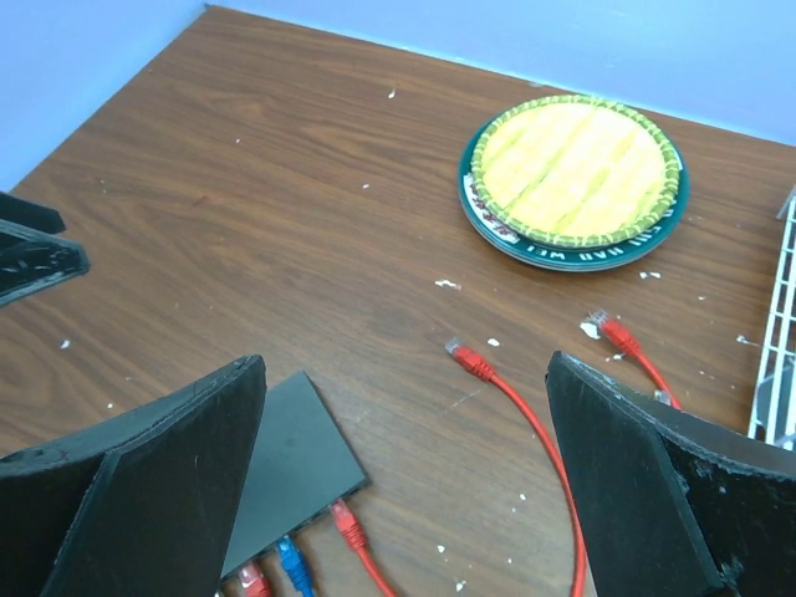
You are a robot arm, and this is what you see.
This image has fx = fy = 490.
Q1. Does the round yellow dish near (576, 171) appear on the right-hand side relative to the gripper?
a. No b. Yes
A1. b. Yes

Q2. How far forward of the tool tip is the round yellow dish, along the tool axis?
a. 78.8 centimetres b. 48.9 centimetres c. 30.3 centimetres d. 18.8 centimetres
A2. c. 30.3 centimetres

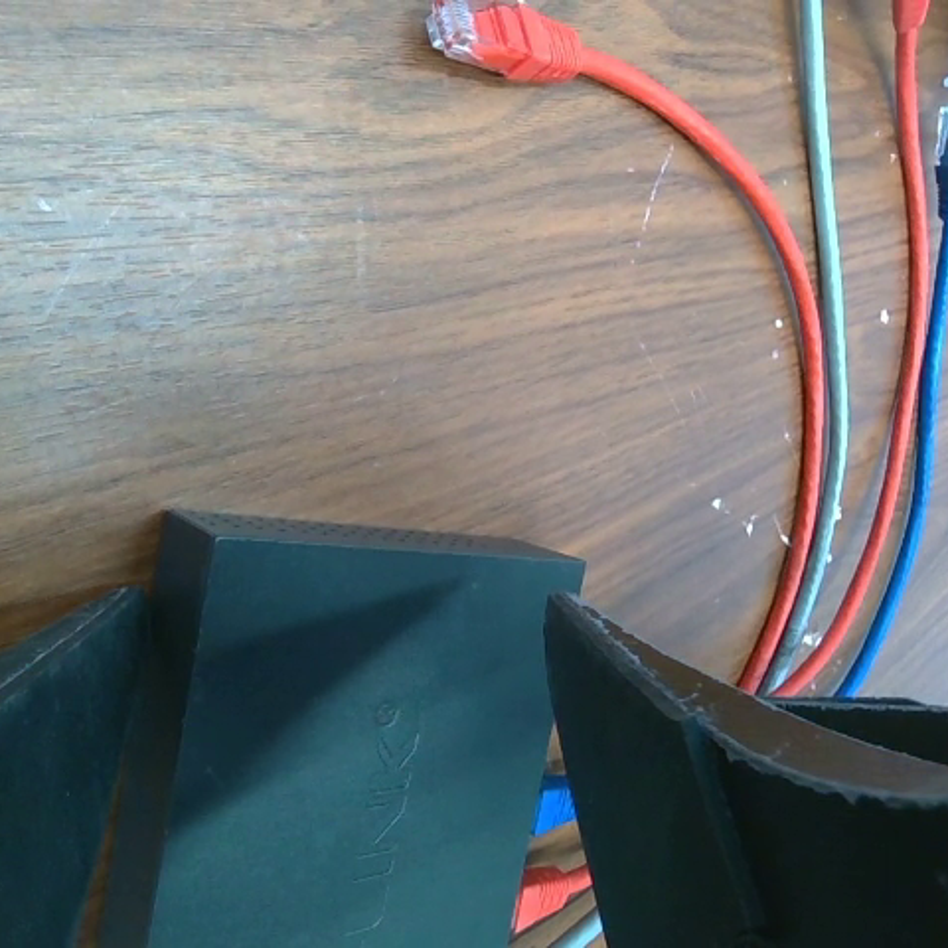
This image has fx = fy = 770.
Q3. Does the red plug near (552, 887) appear on the right-hand side relative to the gripper?
a. No b. Yes
A3. b. Yes

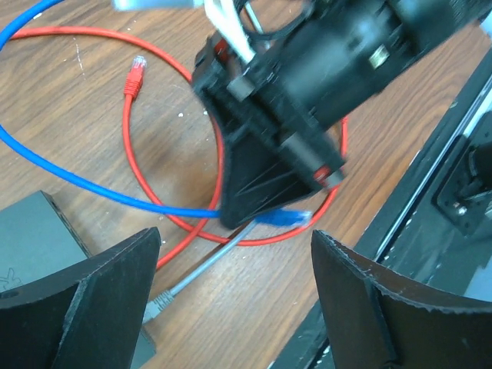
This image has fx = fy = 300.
Q4. Does the red plug appear on the right-hand side relative to the gripper?
a. No b. Yes
A4. a. No

